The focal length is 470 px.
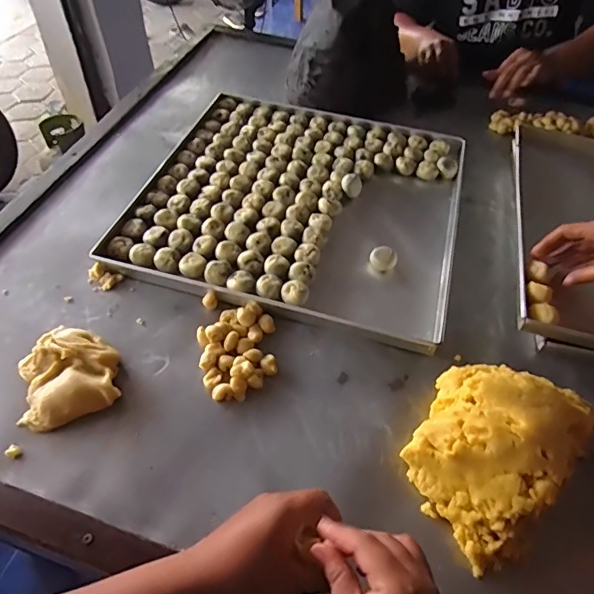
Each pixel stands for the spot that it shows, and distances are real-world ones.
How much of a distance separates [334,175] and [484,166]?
0.317 meters

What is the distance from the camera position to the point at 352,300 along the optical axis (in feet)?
2.225

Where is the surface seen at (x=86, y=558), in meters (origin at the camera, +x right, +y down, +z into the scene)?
(-0.202, 0.252, 0.447)

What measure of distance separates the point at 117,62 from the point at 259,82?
1014mm

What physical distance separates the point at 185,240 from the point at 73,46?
145.4 centimetres

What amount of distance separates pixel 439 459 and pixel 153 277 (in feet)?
1.479

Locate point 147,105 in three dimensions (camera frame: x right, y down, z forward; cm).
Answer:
(-31.3, -40.1, 97.4)

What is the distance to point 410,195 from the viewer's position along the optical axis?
0.842m

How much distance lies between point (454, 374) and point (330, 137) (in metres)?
0.534

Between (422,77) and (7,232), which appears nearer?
(7,232)

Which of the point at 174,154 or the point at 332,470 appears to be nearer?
the point at 332,470

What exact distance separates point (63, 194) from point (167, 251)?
0.823 feet

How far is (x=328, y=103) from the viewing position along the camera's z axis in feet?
3.090

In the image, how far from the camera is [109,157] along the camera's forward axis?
2.821ft

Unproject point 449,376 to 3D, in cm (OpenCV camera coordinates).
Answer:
(18.3, 9.5, 55.8)

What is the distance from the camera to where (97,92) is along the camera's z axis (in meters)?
1.843

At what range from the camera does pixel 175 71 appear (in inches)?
41.64

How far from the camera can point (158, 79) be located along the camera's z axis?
103.2cm

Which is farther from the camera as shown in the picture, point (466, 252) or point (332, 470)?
point (466, 252)

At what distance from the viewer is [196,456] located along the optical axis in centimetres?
52.4

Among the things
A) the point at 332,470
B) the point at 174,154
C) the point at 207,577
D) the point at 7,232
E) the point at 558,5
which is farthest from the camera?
the point at 558,5

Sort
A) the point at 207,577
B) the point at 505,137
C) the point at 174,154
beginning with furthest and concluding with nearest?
the point at 505,137, the point at 174,154, the point at 207,577

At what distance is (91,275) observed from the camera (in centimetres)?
67.8
